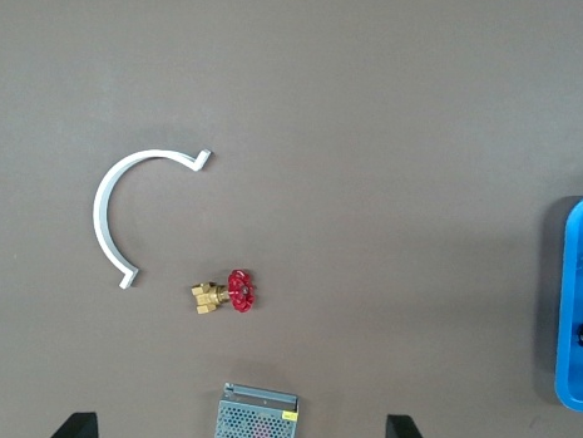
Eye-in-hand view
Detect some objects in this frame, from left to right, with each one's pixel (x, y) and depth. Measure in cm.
white curved plastic part: [102, 198]; 59.7 cm
brass valve: [240, 290]; 57.9 cm

